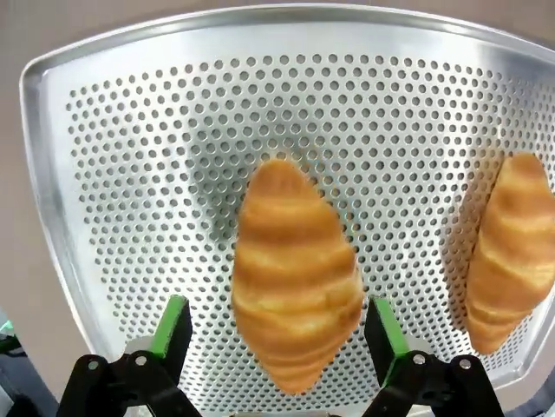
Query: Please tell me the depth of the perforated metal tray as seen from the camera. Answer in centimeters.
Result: 16.0
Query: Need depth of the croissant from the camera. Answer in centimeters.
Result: 13.6
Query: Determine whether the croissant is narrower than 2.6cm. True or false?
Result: False.
